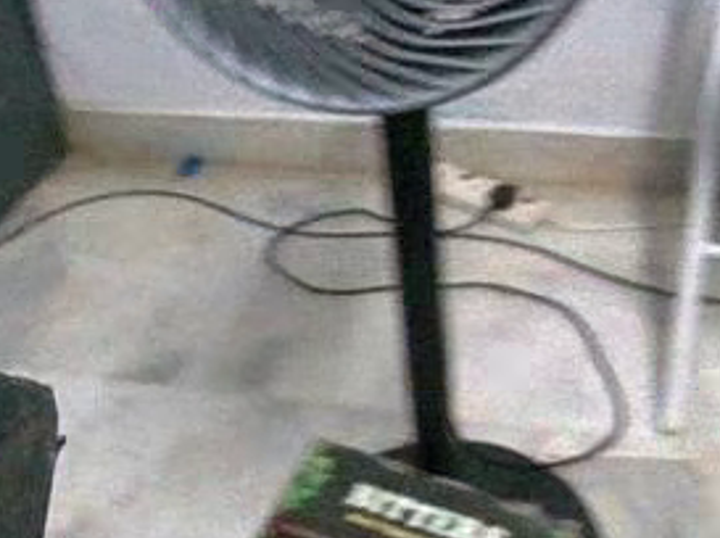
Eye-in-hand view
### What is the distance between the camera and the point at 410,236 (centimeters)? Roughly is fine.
77 cm

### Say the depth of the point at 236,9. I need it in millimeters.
559 mm

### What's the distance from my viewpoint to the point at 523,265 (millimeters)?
1268 mm

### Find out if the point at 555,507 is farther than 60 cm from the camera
yep

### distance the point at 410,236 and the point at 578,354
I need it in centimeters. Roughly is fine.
44 cm

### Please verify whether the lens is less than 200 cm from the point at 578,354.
yep

